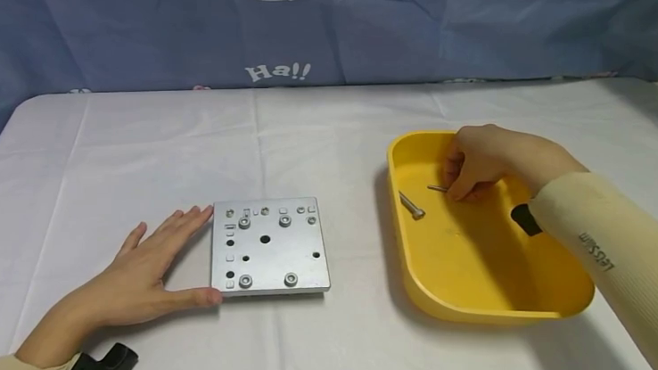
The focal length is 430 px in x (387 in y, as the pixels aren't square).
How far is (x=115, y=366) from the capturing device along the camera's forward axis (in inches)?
14.49

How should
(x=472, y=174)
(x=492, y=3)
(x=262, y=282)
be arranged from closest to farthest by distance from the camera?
(x=262, y=282) → (x=472, y=174) → (x=492, y=3)

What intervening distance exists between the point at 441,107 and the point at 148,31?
450 millimetres

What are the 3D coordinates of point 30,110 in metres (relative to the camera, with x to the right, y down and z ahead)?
(-0.465, -0.129, 0.594)

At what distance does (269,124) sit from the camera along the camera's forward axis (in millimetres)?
629

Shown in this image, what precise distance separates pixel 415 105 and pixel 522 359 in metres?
0.394

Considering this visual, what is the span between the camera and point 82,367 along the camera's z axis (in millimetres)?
355

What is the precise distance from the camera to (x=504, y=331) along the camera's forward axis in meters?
0.468

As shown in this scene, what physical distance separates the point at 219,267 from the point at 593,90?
0.629 metres

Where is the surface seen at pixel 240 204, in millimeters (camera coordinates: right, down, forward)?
(-100, 25, 478)

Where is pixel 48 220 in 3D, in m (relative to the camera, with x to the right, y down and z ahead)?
(-0.346, 0.050, 0.482)

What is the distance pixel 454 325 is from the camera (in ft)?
1.536

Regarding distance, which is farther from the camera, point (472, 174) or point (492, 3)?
point (492, 3)

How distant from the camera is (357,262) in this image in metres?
0.499

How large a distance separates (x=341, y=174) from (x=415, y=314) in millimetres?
207

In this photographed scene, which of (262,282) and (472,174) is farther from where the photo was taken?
(472,174)

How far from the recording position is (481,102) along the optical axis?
0.695m

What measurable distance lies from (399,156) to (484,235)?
0.456 feet

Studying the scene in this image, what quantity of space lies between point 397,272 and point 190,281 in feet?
0.723

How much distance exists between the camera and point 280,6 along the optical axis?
0.523m

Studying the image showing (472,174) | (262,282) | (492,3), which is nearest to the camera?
(262,282)

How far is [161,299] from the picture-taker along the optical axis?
1.290 feet
